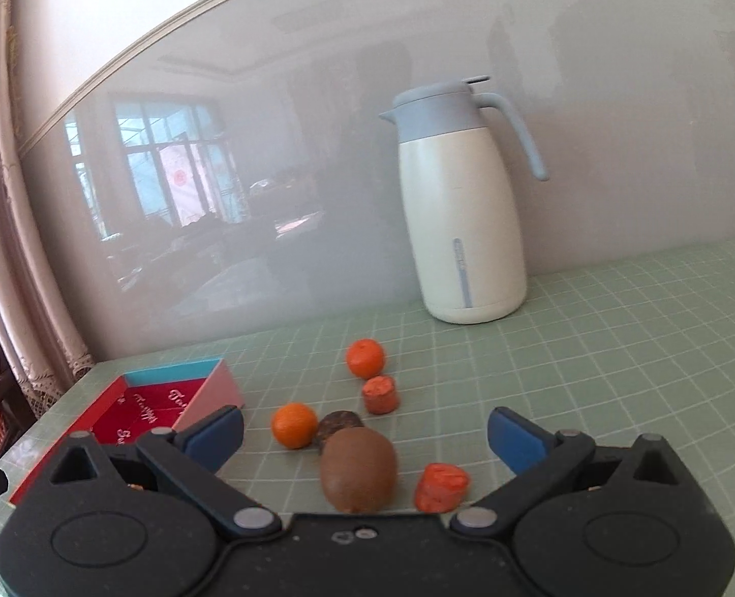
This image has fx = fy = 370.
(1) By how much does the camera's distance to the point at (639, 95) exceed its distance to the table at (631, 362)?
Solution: About 0.108 meters
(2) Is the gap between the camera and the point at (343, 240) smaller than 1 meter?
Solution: Yes
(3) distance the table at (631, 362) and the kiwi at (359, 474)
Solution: About 0.252 meters
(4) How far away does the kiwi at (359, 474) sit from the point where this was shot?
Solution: About 0.208 meters
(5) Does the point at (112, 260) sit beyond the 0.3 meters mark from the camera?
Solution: Yes
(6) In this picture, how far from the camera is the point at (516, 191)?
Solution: About 0.467 meters
